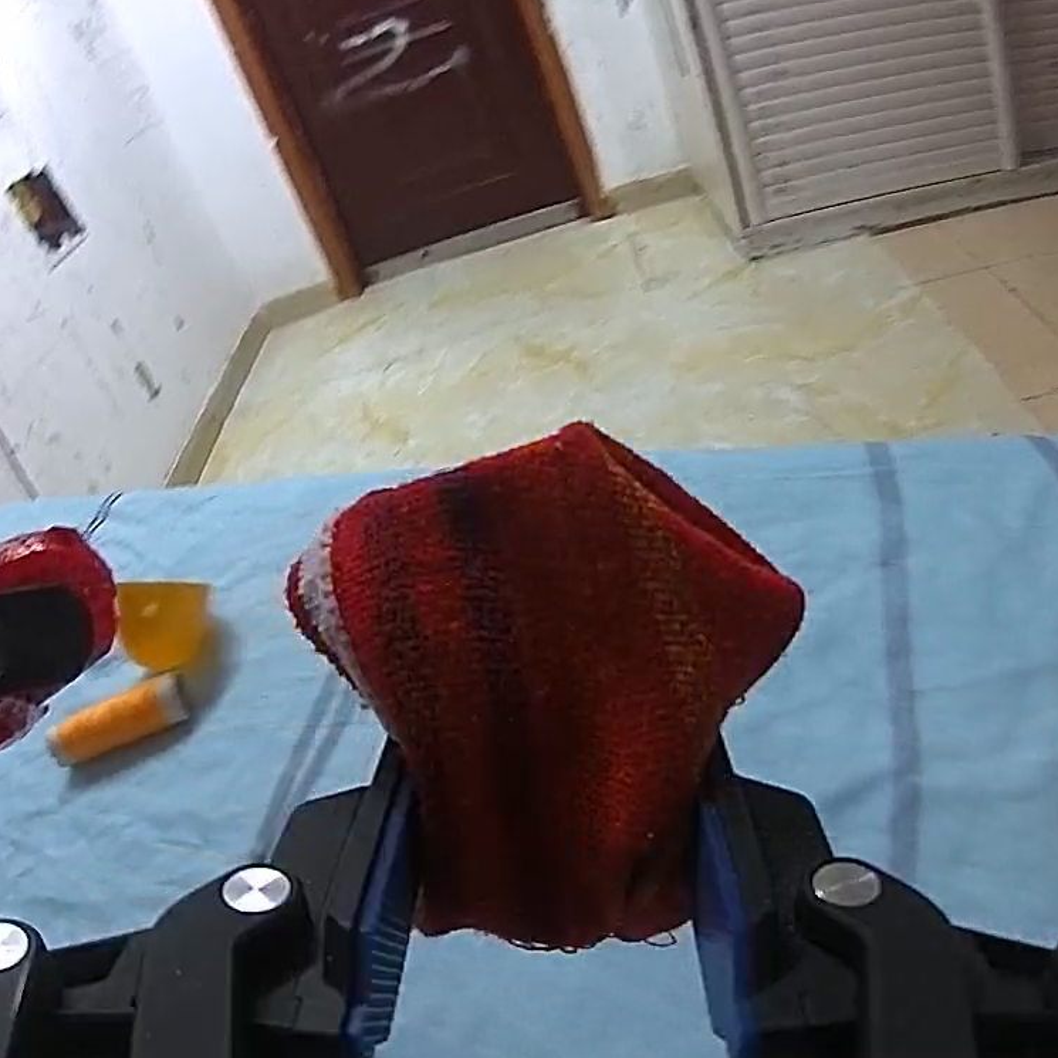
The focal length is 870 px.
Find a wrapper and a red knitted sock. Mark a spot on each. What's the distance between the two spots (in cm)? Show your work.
Wrapper: pixel (46, 573), depth ≈ 14.8 cm
Red knitted sock: pixel (557, 665), depth ≈ 9.9 cm
Difference in the image plane ≈ 9.8 cm
Depth difference = 14.8 − 9.9 = 4.9 cm
Straight-line distance = √(difference in the image plane² + depth difference²) = √(9.8² + 4.9²) = 11.0 cm
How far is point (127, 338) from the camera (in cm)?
191.6
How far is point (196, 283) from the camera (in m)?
2.340
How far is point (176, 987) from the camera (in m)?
0.062
